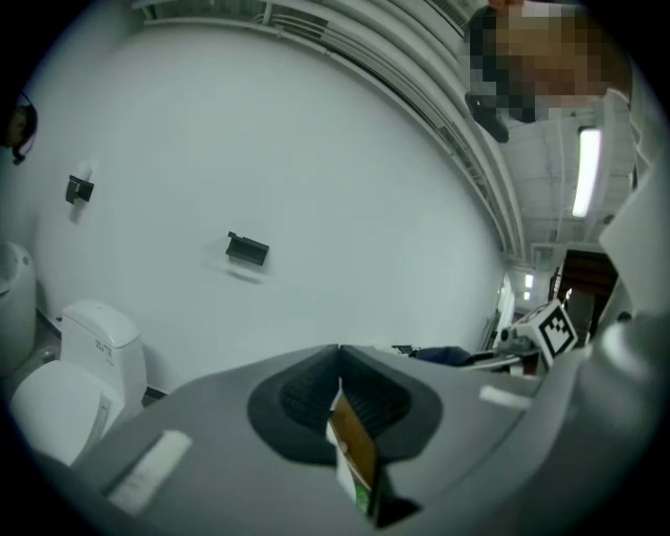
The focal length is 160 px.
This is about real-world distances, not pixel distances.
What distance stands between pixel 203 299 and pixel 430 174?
180.6 cm

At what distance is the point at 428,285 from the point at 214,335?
1.53m

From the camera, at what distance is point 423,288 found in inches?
47.43

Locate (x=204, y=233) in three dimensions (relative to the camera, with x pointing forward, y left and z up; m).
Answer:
(0.572, 0.607, 0.152)

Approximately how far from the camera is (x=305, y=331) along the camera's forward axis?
0.83m

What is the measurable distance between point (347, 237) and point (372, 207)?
0.825 feet

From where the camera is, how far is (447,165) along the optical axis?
49.45 inches

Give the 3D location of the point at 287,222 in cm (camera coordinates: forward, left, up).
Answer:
(72.2, 25.3, 21.9)

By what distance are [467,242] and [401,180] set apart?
3.968 feet

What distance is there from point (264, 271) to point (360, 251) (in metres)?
0.53

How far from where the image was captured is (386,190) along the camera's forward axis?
3.084ft

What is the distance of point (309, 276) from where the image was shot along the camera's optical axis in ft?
2.63

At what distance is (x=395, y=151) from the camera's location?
94.3cm

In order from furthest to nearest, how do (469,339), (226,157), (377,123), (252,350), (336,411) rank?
(469,339), (336,411), (377,123), (252,350), (226,157)

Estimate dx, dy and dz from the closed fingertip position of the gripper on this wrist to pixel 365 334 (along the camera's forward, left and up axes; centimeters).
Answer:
(89.2, -16.8, -39.7)

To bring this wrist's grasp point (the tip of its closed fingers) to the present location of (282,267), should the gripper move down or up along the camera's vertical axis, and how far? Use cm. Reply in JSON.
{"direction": "up", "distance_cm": 5.5}

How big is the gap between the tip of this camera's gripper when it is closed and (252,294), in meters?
0.73

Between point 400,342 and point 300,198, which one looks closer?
point 300,198

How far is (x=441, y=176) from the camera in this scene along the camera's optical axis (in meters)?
1.21

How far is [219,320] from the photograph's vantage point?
0.64 metres

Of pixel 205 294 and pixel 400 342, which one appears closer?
pixel 205 294

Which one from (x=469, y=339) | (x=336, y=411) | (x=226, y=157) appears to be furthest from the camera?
(x=469, y=339)

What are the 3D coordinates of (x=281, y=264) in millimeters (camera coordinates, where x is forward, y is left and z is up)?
(737, 285, 16)

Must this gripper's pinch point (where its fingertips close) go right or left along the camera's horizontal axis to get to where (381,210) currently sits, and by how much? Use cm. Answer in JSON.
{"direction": "right", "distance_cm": 25.5}

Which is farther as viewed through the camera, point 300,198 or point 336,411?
point 336,411

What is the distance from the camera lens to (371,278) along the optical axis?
0.96 meters

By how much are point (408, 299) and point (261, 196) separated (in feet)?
3.85
